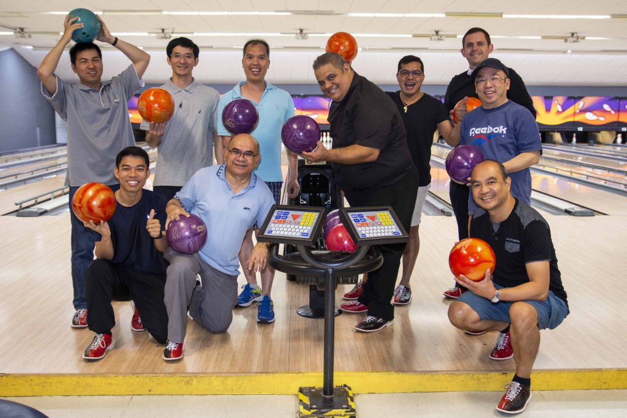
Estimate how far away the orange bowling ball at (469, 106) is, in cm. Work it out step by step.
Endpoints: (452, 118), (478, 98)
Physical size ≈ 16.5 cm
Apparent size = √((478 - 452)² + (118 - 98)²) = 33 px
Focal length ≈ 540 px
Distance = focal length × physical size / apparent size = 540 × 16.5 / 33 = 270.0 cm
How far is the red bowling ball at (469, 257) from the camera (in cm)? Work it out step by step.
Endpoints: (448, 259), (495, 259)
Physical size ≈ 16.9 cm
Apparent size = 495 - 448 = 47 px
Distance = focal length × physical size / apparent size = 540 × 16.9 / 47 = 194.2 cm
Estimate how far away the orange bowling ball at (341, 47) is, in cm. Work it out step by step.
Endpoints: (328, 38), (357, 53)
Physical size ≈ 18.8 cm
Apparent size = √((357 - 328)² + (53 - 38)²) = 33 px
Distance = focal length × physical size / apparent size = 540 × 18.8 / 33 = 307.6 cm
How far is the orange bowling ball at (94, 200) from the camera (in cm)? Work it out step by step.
Endpoints: (71, 203), (116, 203)
Physical size ≈ 17.7 cm
Apparent size = 116 - 71 = 45 px
Distance = focal length × physical size / apparent size = 540 × 17.7 / 45 = 212.4 cm
